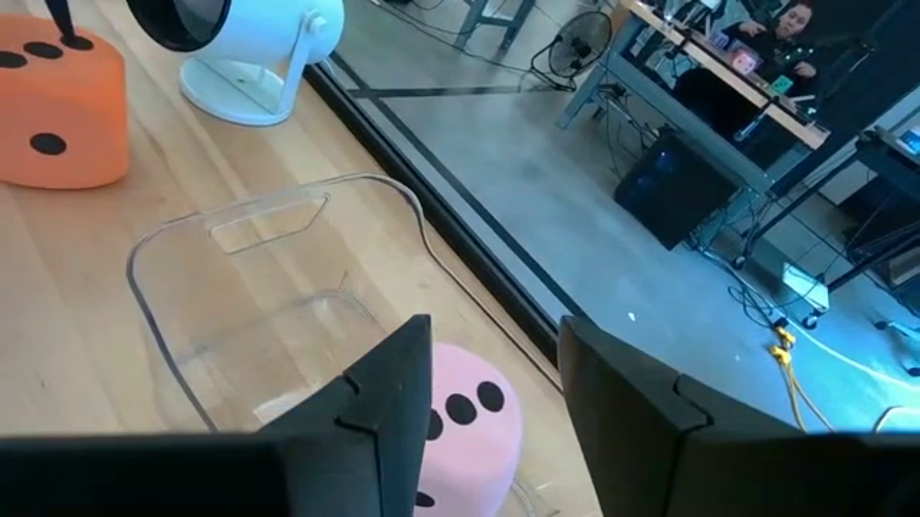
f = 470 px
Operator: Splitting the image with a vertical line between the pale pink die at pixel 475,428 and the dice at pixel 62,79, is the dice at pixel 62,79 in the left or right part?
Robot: left
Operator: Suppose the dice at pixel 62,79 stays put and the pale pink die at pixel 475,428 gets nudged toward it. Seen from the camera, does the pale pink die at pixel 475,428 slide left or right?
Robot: left
